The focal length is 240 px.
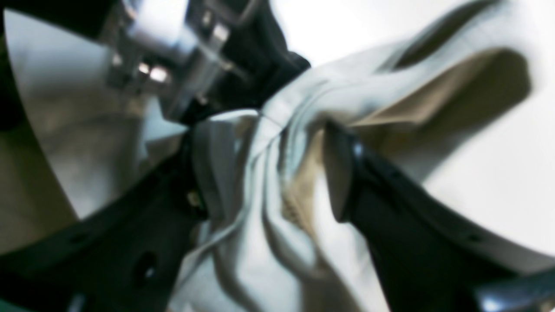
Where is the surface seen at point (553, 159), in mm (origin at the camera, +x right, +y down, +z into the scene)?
(280, 3, 237)

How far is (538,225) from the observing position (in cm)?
23.0

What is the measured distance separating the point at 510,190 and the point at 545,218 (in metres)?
0.056

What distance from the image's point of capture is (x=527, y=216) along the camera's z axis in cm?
22.7

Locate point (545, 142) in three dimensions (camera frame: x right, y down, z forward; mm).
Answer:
(269, -14, 235)

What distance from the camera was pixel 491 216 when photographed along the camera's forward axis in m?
0.217

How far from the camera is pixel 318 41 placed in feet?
0.601

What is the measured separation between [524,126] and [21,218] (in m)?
0.993

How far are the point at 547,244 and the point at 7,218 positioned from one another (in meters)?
1.024

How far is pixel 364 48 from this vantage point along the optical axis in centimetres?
19.1

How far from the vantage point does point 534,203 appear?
23.0 cm

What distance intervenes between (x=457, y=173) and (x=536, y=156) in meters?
0.102

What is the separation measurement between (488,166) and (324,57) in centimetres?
18.4

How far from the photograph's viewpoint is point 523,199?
227mm

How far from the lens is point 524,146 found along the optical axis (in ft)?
0.748

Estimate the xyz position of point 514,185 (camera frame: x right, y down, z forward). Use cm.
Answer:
(22.6, 2.8, 22.4)

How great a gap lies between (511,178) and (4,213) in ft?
3.263

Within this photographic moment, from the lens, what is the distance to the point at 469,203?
0.691 ft
